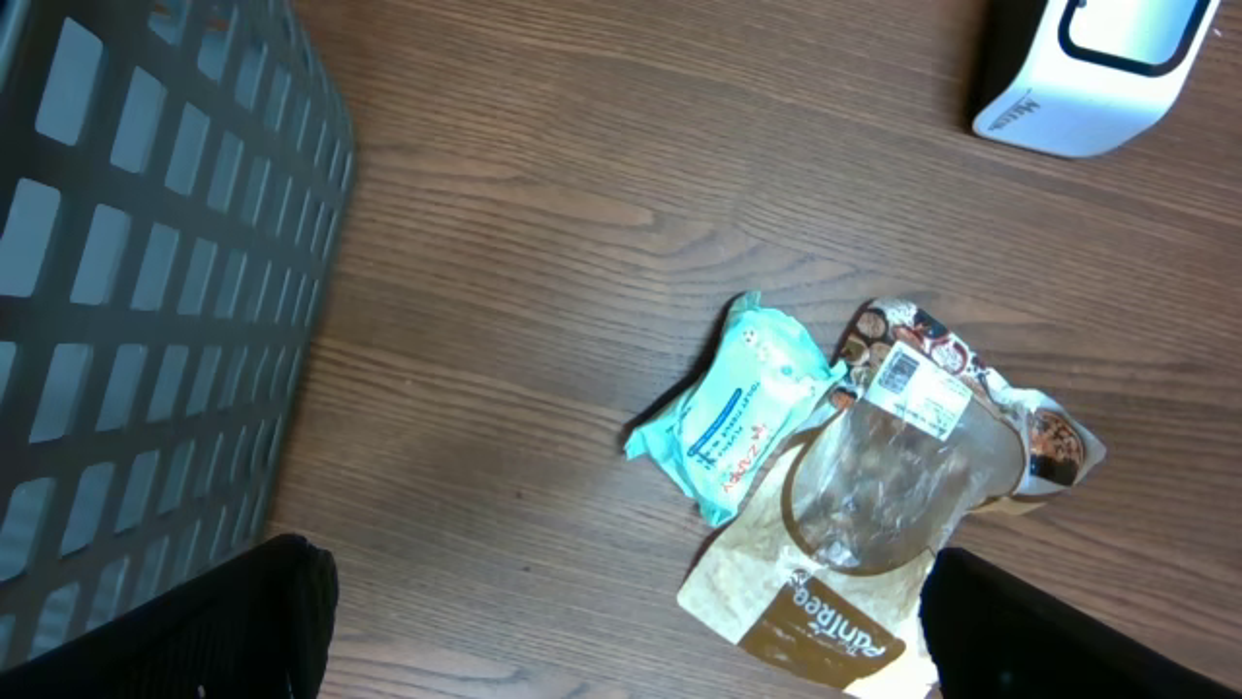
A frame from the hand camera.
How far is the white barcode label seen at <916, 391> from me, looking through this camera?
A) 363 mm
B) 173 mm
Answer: A
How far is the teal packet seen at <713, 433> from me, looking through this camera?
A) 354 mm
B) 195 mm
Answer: A
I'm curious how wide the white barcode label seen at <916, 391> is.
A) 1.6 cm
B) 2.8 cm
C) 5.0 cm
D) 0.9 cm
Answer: C
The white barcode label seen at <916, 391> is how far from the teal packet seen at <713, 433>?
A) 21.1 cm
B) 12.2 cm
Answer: B
